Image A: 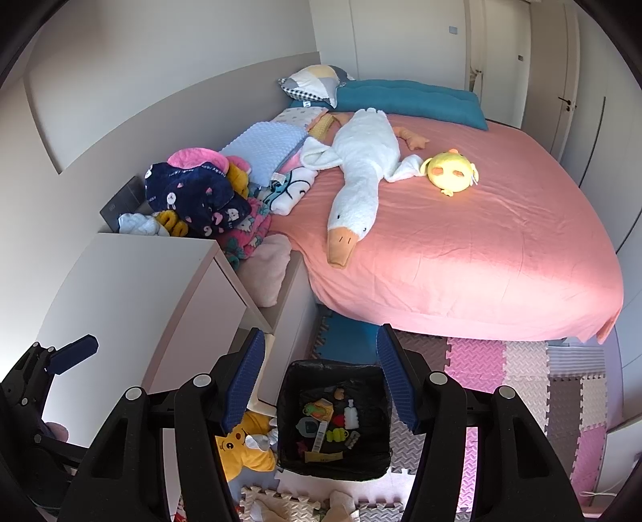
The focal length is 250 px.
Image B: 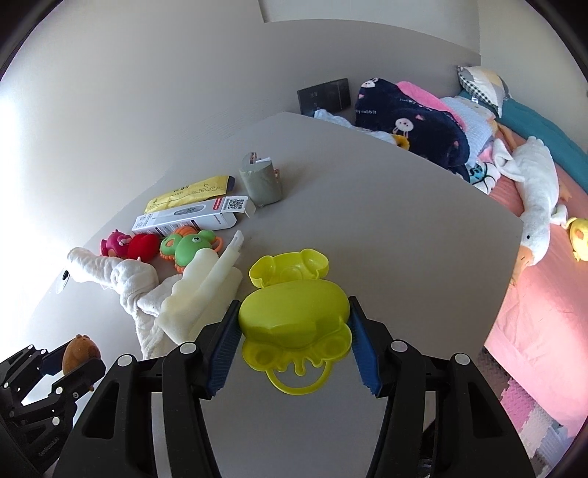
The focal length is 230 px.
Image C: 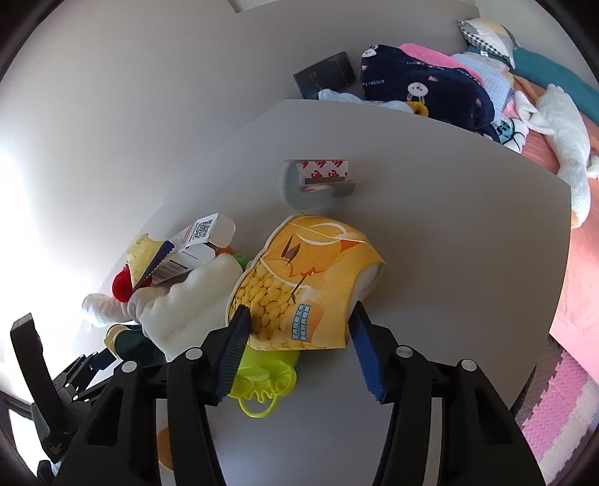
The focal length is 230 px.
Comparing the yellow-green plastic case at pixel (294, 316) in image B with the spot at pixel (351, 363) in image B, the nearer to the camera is the yellow-green plastic case at pixel (294, 316) in image B.
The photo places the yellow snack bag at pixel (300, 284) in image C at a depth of 11.0 cm.
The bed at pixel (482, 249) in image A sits 63.3 cm from the camera.
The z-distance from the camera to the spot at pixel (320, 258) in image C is 11.2 cm.
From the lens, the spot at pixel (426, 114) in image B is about 36.9 cm away.
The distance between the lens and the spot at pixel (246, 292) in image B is 18.7 cm.
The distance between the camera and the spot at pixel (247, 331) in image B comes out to 9.7 cm.
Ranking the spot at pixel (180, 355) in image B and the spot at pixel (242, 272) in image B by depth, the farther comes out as the spot at pixel (242, 272) in image B.
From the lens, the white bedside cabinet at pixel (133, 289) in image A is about 31.6 cm away.
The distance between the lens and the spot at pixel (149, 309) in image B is 16.5 cm.
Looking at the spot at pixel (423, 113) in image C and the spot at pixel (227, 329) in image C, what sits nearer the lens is the spot at pixel (227, 329) in image C.
